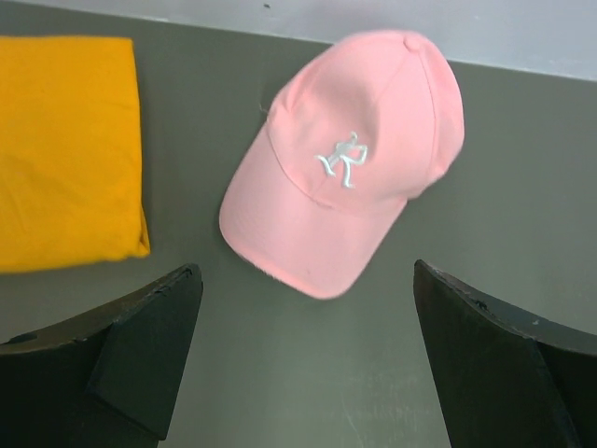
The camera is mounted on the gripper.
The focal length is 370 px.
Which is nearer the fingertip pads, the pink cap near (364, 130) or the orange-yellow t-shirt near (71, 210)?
pink cap
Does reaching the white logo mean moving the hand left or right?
right
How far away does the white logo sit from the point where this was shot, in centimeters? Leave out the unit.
30.1
